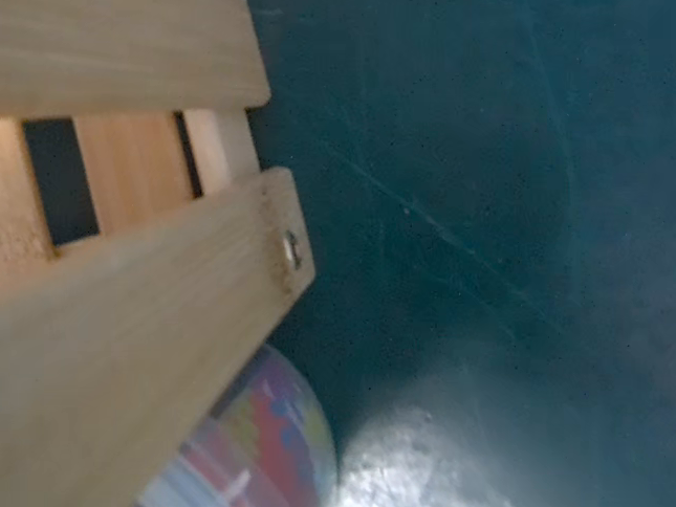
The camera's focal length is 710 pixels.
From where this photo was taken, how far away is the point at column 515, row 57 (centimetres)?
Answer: 13.5 cm
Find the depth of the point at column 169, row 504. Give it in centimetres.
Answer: 8.6 cm
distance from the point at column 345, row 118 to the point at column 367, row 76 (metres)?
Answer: 0.008 m
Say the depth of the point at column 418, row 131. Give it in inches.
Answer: 5.5 in
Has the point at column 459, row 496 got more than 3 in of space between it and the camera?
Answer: yes
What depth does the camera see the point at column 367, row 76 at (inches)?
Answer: 5.4 in
